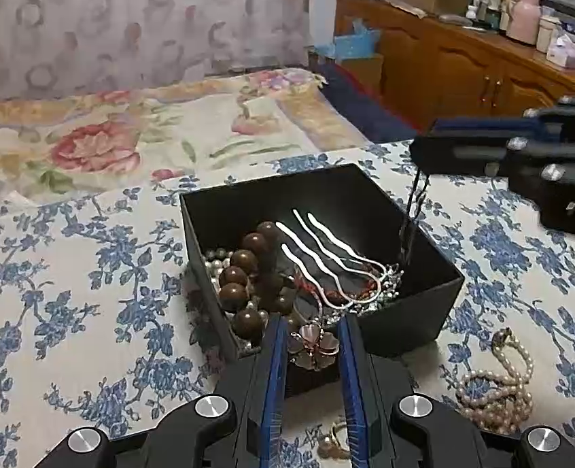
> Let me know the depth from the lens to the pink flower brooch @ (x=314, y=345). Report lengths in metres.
0.126 m
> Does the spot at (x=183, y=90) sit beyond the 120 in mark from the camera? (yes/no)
No
